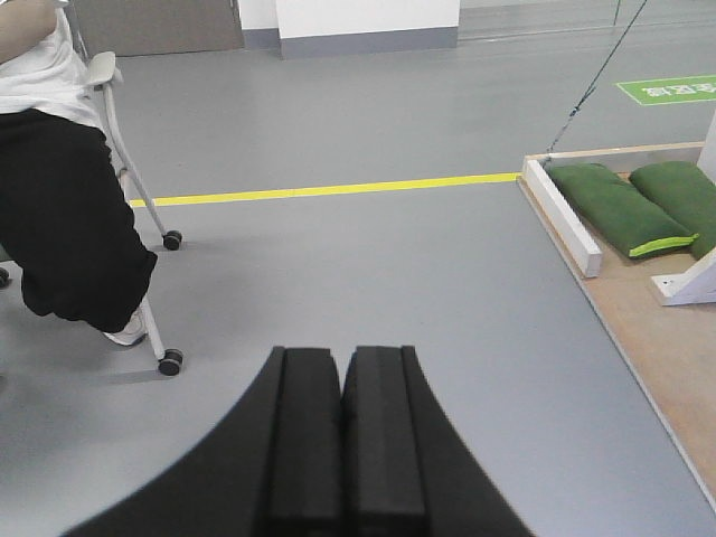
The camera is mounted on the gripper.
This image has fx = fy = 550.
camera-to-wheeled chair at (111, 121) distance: 1.3 m
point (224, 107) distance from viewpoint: 2.6 m
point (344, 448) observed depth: 0.1 m
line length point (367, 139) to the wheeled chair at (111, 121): 1.2 m
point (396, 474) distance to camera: 0.1 m
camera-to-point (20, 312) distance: 1.5 m
